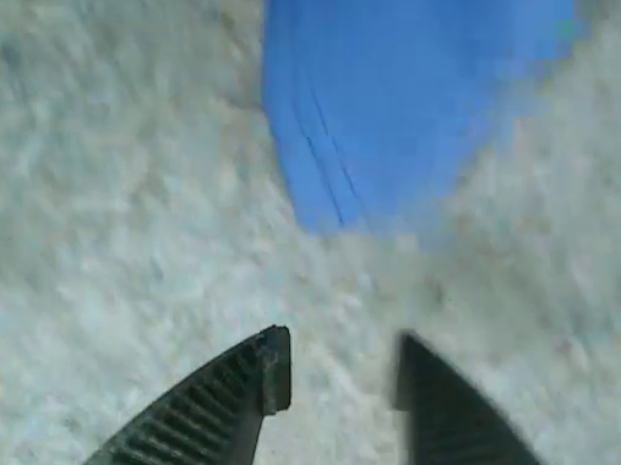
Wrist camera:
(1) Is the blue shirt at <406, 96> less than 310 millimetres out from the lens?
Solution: yes
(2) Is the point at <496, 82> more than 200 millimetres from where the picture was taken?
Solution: no
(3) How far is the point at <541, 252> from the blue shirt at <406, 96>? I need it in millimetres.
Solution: Approximately 57 millimetres.
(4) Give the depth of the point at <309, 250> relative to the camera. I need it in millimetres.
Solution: The point at <309, 250> sits about 151 millimetres away.
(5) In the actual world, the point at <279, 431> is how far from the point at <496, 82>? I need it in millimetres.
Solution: Just about 124 millimetres.
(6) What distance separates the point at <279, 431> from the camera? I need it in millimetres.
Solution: Somewhere near 179 millimetres.
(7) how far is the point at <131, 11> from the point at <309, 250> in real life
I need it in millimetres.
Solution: Around 71 millimetres.
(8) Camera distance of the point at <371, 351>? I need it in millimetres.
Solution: 164 millimetres, roughly.
